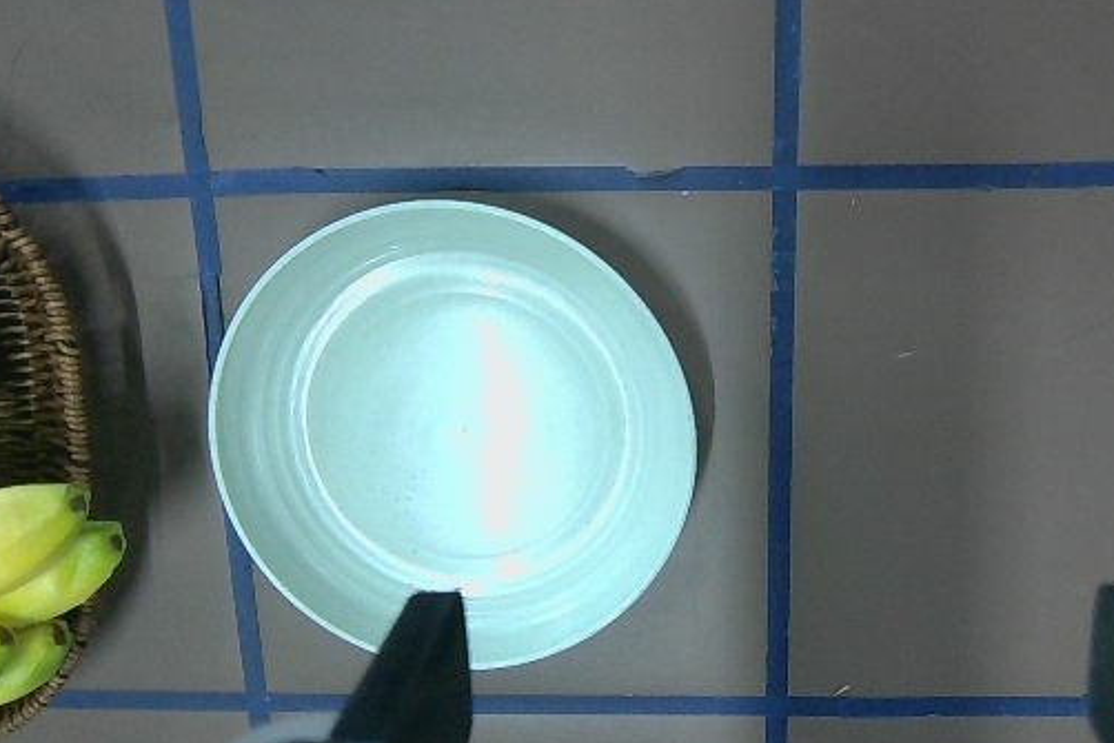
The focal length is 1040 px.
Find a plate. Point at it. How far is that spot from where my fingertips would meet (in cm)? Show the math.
Where the fingertips would meet: pixel (778, 611), depth ≈ 15.9 cm
Plate: pixel (451, 404), depth ≈ 43.5 cm
Ahead = object depth − fingertip depth = 43.5 − 15.9 = 27.6 cm
Right of the fingertips ≈ -11.7 cm
Down from the fingertips ≈ -2.0 cm
Total distance = √(ahead² + right² + down²) = √(27.6² + (-11.7)² + (-2.0)²) = 30.0 cm
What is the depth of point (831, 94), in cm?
40.9
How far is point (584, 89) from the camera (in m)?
0.410
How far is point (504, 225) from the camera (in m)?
0.403
